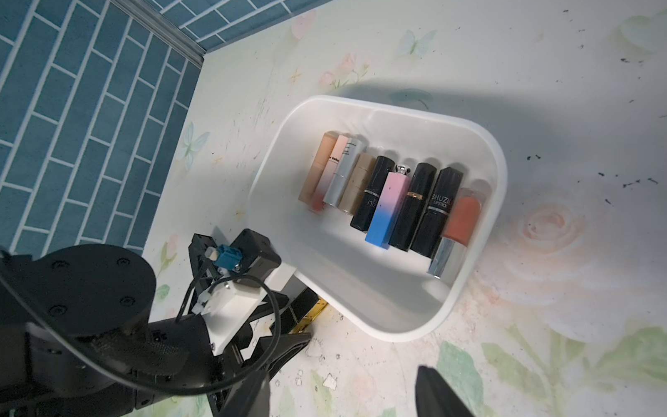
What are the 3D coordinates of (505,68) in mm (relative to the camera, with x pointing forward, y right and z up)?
(273, 165, 124)

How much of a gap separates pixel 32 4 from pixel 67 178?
0.276 meters

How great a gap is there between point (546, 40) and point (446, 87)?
88 millimetres

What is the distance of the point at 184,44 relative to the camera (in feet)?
2.213

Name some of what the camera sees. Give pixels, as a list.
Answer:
- storage box [403,333]

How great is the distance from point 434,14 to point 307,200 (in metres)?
0.253

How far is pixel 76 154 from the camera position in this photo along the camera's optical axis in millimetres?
551

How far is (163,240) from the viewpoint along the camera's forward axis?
551 millimetres

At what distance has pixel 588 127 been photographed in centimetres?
22.3

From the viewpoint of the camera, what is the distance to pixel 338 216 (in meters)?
0.331

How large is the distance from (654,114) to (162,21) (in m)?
0.810

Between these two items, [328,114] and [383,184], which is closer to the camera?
[383,184]

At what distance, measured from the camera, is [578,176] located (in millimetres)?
217

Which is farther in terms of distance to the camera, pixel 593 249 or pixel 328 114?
pixel 328 114

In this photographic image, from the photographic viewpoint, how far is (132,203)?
631 mm

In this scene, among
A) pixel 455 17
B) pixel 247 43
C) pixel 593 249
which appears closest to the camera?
pixel 593 249

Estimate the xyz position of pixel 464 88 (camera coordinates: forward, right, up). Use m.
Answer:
(0.291, 0.134, 0.113)

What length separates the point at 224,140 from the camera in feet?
1.725
